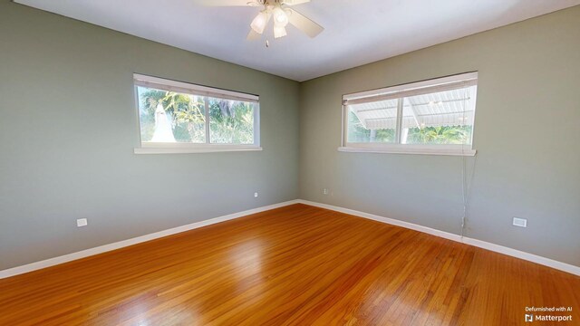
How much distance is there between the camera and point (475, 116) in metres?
2.73

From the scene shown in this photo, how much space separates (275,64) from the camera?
3717mm

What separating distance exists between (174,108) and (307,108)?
2531 mm

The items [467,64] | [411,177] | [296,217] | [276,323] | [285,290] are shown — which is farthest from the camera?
[296,217]

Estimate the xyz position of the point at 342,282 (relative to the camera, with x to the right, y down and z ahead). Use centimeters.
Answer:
(48, 111, 207)

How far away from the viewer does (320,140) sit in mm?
4488

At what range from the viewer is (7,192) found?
2.12 meters

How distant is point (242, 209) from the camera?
13.0ft

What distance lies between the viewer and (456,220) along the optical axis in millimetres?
2924

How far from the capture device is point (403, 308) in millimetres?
1738

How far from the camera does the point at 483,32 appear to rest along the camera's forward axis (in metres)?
2.61

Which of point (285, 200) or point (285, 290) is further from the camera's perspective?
point (285, 200)

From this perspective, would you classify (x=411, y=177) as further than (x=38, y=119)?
Yes

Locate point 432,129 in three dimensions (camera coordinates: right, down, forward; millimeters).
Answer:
(2019, -468, 3148)

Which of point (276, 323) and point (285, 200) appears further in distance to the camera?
point (285, 200)

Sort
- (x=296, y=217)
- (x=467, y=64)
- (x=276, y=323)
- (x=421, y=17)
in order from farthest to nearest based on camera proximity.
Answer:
1. (x=296, y=217)
2. (x=467, y=64)
3. (x=421, y=17)
4. (x=276, y=323)

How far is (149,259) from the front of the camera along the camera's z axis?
2.47 meters

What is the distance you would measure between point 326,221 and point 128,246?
2.79m

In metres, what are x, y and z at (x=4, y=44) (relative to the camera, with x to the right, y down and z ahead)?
(-2.64, -1.09, 2.06)

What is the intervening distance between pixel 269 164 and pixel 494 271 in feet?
11.2

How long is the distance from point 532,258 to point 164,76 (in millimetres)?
4874

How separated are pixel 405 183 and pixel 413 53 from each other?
187cm

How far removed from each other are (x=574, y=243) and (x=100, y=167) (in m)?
5.08
